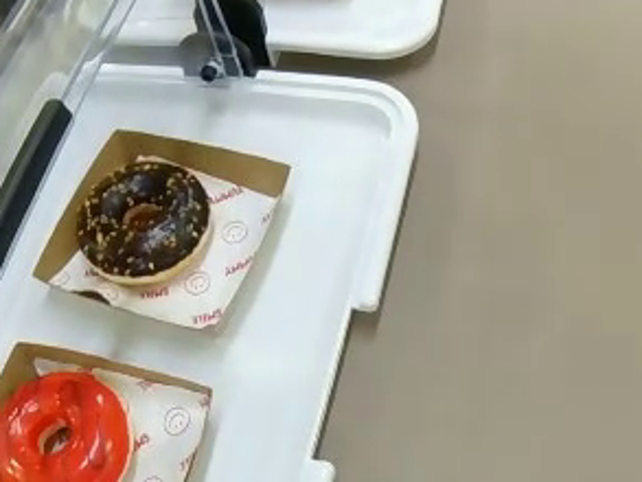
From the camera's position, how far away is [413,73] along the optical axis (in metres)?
0.606

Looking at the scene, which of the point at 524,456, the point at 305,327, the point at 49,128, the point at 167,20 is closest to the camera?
the point at 49,128

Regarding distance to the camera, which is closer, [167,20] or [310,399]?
[310,399]

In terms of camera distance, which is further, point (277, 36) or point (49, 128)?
point (277, 36)

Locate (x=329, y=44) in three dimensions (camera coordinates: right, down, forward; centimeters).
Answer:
(0.7, -15.0, 59.5)

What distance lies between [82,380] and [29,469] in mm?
64

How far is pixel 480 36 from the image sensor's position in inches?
24.40

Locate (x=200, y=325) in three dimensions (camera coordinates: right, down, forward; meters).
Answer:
(-0.076, 0.053, 0.497)

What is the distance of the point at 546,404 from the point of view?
1.511 feet

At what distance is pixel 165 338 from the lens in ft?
1.649

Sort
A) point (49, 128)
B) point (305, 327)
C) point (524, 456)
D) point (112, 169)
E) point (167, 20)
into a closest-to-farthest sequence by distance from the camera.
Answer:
point (49, 128) < point (524, 456) < point (305, 327) < point (112, 169) < point (167, 20)

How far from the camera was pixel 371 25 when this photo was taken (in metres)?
0.622

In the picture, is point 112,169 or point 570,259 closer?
point 570,259

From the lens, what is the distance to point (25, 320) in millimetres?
519

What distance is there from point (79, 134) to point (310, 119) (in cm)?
17.6

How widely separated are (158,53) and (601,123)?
352 millimetres

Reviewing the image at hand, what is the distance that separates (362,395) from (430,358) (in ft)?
0.159

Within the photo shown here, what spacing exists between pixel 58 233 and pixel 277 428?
204 millimetres

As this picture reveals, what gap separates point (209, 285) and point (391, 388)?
0.446 ft

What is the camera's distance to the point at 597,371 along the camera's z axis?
18.38 inches

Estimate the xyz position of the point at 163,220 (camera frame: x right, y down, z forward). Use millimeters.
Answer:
(-103, -15, 515)

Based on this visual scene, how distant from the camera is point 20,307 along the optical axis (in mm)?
525

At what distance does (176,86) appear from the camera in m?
0.600
